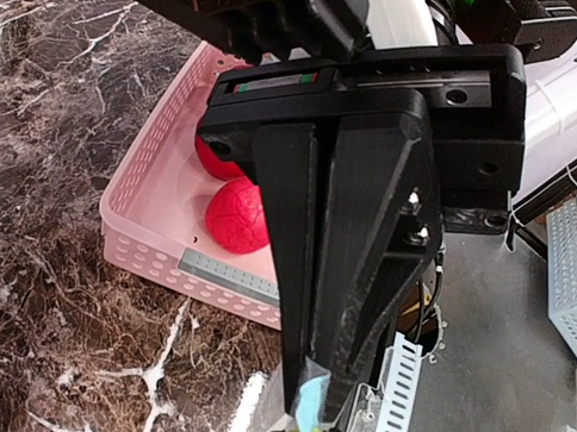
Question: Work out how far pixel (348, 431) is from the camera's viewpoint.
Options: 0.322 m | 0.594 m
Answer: 0.322 m

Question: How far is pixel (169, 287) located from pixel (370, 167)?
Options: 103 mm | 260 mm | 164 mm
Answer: 260 mm

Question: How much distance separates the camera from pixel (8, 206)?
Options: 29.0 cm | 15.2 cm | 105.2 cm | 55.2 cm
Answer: 29.0 cm

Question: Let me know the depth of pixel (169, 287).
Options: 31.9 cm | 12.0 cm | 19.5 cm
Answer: 31.9 cm

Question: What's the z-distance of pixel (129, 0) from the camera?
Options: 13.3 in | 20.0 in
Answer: 20.0 in

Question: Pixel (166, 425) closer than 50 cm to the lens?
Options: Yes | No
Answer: Yes

